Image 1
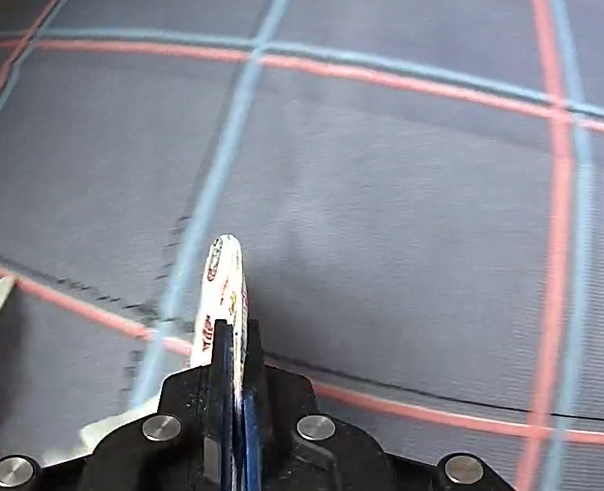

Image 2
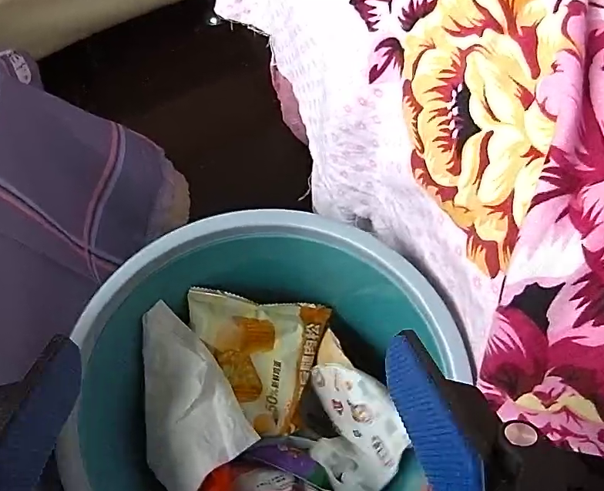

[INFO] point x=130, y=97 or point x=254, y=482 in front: Point x=254, y=482.
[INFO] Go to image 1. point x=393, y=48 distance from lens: 9.3 in.
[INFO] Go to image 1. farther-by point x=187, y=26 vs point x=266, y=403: 6.5 in.
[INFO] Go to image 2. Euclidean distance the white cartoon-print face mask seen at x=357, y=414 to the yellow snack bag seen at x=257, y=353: 3.4 in.
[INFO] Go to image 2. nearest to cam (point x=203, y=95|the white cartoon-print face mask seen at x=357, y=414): The white cartoon-print face mask seen at x=357, y=414.
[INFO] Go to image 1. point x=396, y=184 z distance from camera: 8.2 in.
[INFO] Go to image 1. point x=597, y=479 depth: 6.1 in.
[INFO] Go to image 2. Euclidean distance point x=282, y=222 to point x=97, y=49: 40.7 in.
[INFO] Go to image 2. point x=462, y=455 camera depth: 2.9 in.
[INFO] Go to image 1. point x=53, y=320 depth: 7.8 in.
